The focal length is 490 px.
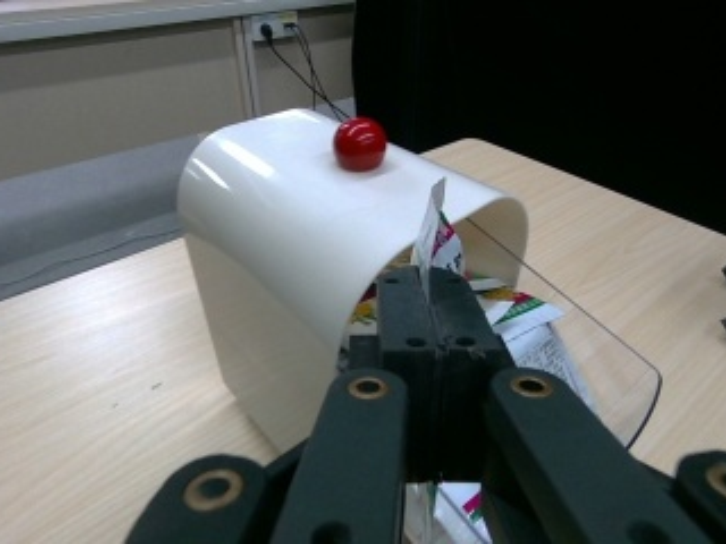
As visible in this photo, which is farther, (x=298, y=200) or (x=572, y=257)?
(x=572, y=257)

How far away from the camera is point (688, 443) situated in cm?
35.8

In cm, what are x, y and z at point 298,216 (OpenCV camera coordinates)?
(-2.8, -2.4, 21.6)

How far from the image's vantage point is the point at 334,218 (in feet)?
0.680

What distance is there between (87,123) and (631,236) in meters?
1.507

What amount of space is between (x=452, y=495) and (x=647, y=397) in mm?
98

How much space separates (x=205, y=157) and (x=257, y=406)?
6.36 inches

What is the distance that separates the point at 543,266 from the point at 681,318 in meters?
0.141

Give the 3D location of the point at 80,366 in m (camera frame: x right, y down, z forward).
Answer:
(-0.240, 0.080, 0.425)

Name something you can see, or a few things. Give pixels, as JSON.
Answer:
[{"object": "thin packet", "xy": [427, 232]}]

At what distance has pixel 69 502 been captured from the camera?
32.7 centimetres

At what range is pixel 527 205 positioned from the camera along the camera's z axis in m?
0.648

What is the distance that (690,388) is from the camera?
15.67 inches

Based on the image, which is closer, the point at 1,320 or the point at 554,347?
the point at 554,347

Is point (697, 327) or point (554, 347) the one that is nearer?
point (554, 347)

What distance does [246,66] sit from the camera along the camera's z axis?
5.405 feet

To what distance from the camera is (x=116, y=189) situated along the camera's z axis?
6.765ft

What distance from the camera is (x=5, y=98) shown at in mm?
1343
